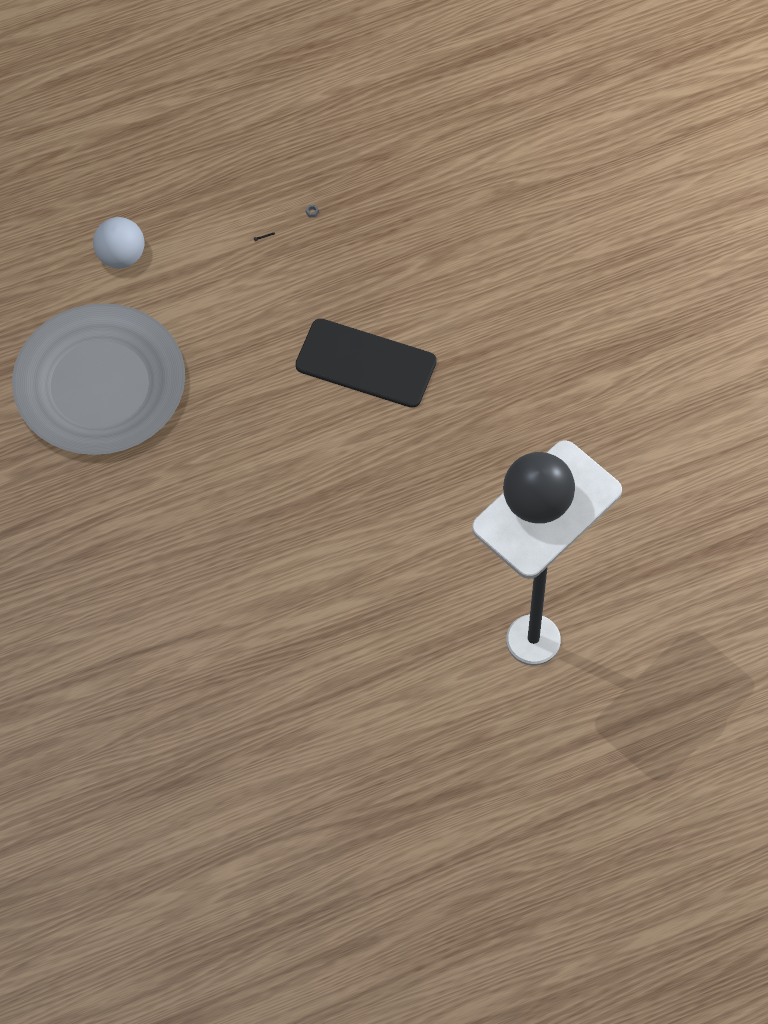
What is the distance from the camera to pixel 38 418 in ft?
9.674

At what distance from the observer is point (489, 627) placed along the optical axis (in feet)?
9.351

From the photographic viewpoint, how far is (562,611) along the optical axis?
2.858m

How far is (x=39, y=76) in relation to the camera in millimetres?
3165

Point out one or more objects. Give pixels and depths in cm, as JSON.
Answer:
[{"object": "phone", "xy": [366, 362], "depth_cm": 298.3}, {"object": "plate", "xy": [98, 379], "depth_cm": 298.1}]

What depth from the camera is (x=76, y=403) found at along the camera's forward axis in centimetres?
296.8

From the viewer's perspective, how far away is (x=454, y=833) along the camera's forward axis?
2750 mm

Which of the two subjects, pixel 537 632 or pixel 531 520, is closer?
pixel 531 520

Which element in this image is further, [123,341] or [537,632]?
[123,341]

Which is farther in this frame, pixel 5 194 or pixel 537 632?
pixel 5 194

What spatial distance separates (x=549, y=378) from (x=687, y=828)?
0.534 m

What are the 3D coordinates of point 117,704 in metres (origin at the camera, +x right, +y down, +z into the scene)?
(-0.275, 0.198, 2.814)

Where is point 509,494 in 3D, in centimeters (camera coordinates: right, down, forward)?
(11.6, -1.6, 251.8)

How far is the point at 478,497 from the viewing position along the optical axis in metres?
2.918

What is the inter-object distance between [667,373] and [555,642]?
35.0 cm

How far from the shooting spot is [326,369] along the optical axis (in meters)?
2.980

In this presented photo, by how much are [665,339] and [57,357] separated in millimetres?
667

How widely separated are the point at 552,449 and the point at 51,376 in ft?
2.164
